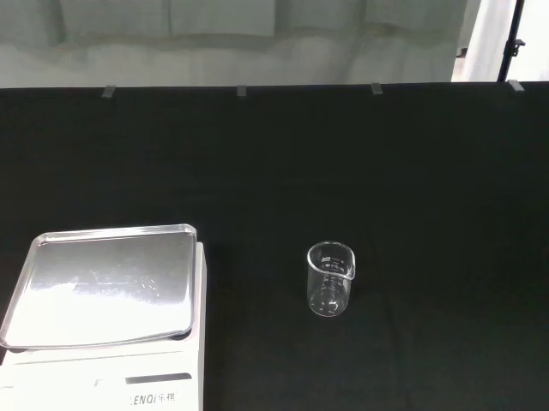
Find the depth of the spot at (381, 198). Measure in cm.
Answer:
78.5 cm
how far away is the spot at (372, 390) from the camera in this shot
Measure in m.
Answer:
0.546 m
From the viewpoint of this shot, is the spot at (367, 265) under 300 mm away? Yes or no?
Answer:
no
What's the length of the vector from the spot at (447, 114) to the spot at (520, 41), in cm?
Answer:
49.1 cm
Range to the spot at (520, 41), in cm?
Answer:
130.0 cm
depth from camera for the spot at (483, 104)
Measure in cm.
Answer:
100.3 cm
